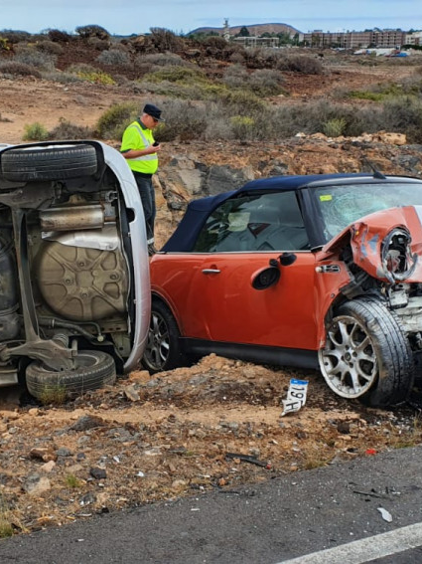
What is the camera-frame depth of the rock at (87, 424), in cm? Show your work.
Opposite edges: (69, 428), (103, 419)
Real span across the view ≈ 20.9 cm
Apparent span = √((103 − 69)² + (428 − 419)²) = 35 px
Focal length ≈ 890 px
Depth = focal length × real span / apparent span = 890 × 20.9 / 35 = 531.5 cm
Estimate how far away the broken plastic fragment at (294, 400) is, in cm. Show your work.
Opposite edges: (295, 378), (289, 414)
Real span across the view ≈ 23.3 cm
Apparent span = √((295 − 289)² + (414 − 378)²) = 36 px
Depth = focal length × real span / apparent span = 890 × 23.3 / 36 = 576.0 cm
